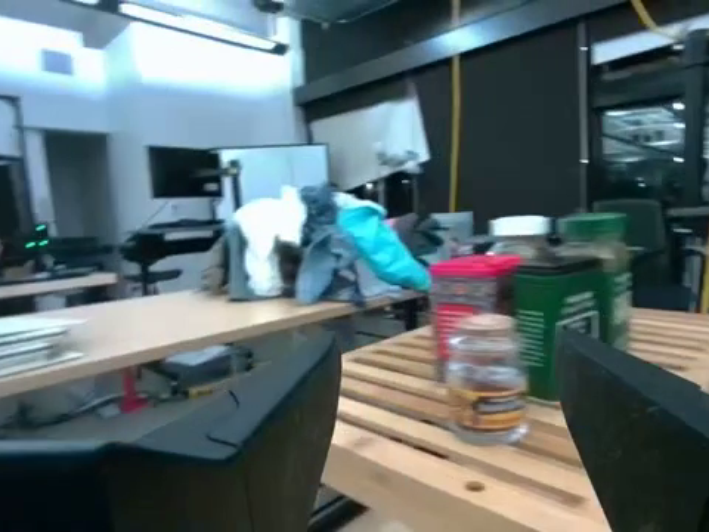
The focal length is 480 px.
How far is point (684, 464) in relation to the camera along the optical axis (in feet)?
0.191

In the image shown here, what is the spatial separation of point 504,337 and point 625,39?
330.4 centimetres

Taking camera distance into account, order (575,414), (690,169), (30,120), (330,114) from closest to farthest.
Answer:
(575,414), (690,169), (30,120), (330,114)

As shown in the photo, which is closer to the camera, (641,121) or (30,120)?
(641,121)

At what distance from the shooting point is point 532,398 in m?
0.276

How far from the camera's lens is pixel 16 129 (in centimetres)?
306.3

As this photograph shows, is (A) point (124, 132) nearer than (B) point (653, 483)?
No

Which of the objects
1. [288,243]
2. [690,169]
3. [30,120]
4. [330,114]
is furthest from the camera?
[330,114]

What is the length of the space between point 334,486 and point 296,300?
1.207m

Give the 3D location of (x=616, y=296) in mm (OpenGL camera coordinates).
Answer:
(183, -21, -315)

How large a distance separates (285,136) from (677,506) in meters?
4.168

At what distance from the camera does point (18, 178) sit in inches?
111.18

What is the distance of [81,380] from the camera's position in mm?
928

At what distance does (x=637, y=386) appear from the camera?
7.1 centimetres

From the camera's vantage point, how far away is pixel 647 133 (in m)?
2.817

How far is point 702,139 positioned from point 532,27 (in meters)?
2.436

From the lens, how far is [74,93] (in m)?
3.334

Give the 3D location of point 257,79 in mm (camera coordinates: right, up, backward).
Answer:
(-748, 1469, -3869)

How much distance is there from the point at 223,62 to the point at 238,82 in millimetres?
162

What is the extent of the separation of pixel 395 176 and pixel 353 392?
3.480m

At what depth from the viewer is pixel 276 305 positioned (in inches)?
54.38

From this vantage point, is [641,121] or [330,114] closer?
[641,121]

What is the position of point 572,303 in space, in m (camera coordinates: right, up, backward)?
(0.129, -0.022, -0.270)
